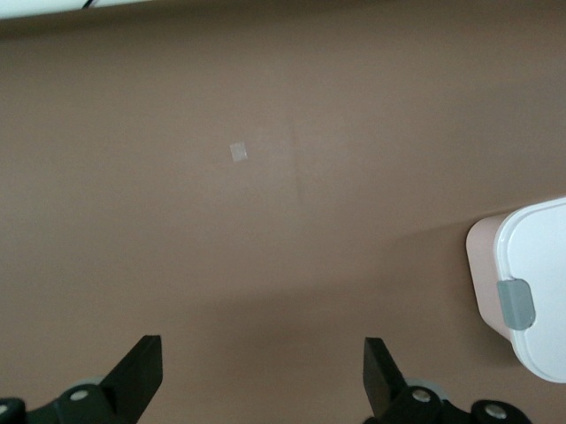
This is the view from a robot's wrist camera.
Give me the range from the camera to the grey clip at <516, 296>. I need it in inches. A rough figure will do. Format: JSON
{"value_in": 17}
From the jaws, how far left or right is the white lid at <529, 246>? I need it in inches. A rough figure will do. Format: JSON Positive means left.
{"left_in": -13}
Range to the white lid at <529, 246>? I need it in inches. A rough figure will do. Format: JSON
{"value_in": 17}
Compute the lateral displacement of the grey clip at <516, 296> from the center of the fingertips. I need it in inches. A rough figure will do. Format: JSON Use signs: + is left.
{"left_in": -12}
